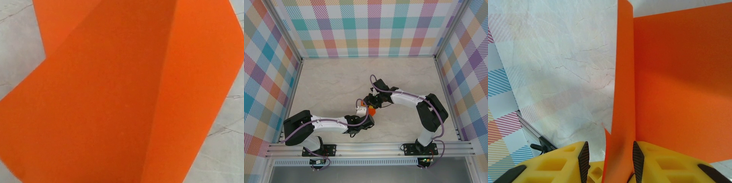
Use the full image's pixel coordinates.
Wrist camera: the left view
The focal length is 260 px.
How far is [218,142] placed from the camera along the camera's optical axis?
5.02 inches

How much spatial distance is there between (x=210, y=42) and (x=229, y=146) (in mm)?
52

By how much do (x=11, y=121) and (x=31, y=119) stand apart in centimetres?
1.2

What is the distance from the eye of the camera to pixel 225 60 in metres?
0.137

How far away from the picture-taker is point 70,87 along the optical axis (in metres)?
0.096

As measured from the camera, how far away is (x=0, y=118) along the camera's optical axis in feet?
0.380

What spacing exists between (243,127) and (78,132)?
83 mm

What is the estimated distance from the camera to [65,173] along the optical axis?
3.88 inches

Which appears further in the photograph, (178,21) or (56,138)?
(178,21)

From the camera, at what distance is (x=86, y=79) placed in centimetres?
9.2

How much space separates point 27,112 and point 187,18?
3.58 inches

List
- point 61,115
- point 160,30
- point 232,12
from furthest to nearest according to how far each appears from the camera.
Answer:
1. point 232,12
2. point 61,115
3. point 160,30

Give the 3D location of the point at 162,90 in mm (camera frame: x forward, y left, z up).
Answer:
(129, -19, 0)

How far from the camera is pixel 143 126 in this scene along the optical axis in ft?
0.266

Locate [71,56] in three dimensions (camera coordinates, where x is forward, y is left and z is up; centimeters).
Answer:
(9.6, 1.8, 1.2)

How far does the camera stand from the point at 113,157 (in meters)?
0.087

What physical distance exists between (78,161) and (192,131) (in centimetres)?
5.9

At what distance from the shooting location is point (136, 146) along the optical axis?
0.082 meters

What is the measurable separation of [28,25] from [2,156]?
0.213 ft

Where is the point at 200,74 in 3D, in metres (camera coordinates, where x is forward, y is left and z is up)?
(0.133, -0.038, 0.008)

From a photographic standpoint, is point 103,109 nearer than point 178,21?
Yes

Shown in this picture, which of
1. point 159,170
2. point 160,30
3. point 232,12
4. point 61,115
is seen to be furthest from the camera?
point 232,12
